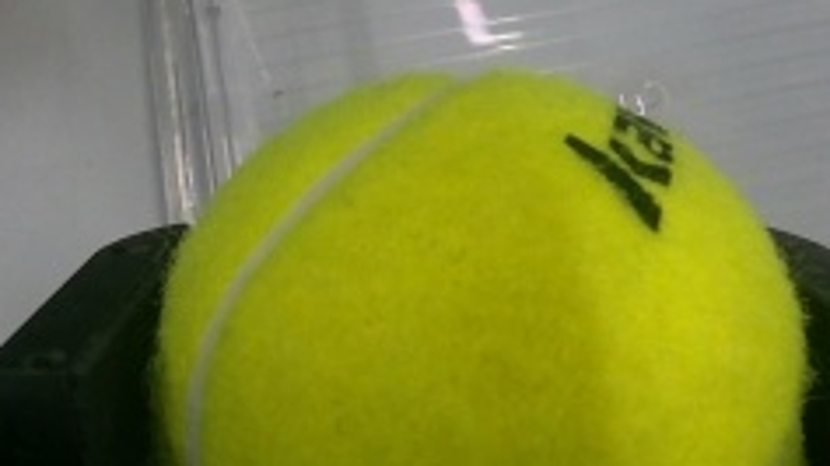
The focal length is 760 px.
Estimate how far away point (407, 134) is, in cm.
7.4
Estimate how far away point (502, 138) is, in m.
0.073
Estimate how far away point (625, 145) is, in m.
0.074
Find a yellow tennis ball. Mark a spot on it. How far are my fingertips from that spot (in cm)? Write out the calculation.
Where the fingertips would meet: pixel (458, 334), depth ≈ 11.2 cm
Yellow tennis ball: pixel (485, 362), depth ≈ 6.4 cm
Ahead = object depth − fingertip depth = 6.4 − 11.2 = -4.8 cm
Right of the fingertips ≈ -0.1 cm
Down from the fingertips ≈ 0.0 cm
Straight-line distance = √(ahead² + right² + down²) = √((-4.8)² + (-0.1)² + 0.0²) = 4.8 cm
